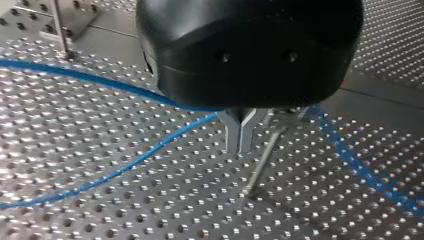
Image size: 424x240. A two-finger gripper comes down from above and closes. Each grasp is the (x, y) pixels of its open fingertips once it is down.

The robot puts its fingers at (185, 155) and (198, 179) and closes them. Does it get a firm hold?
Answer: No

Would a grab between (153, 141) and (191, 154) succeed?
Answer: Yes

